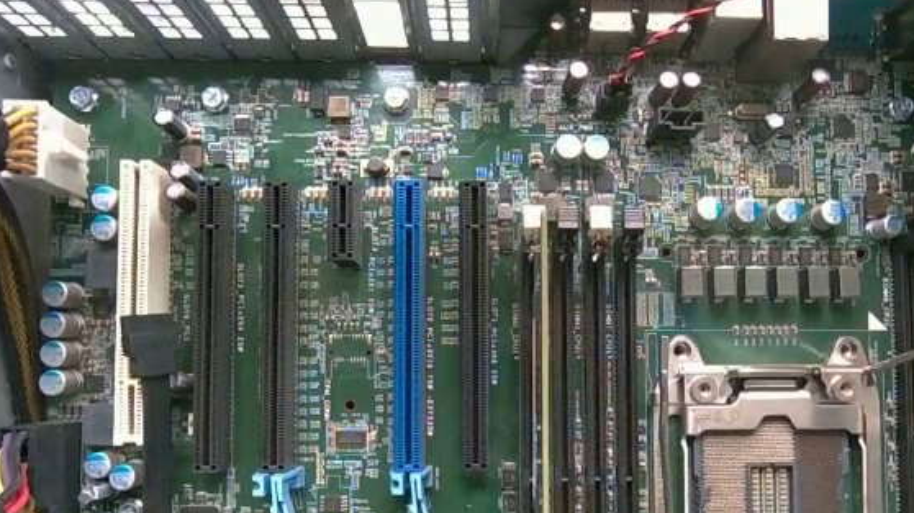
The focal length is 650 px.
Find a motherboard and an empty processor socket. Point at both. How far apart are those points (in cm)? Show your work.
Motherboard: pixel (334, 353), depth ~ 20.9 cm
Empty processor socket: pixel (769, 492), depth ~ 21.0 cm
Offset in the image plane ~ 14.8 cm
Depth offset = 21.0 - 20.9 = 0.1 cm
Distance = sqrt(offset in the image plane**2 + depth offset**2) = sqrt(14.8**2 + 0.1**2) = 14.8 cm
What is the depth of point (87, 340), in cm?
20.5
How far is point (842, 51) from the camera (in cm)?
22.0
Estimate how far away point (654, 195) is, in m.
0.21
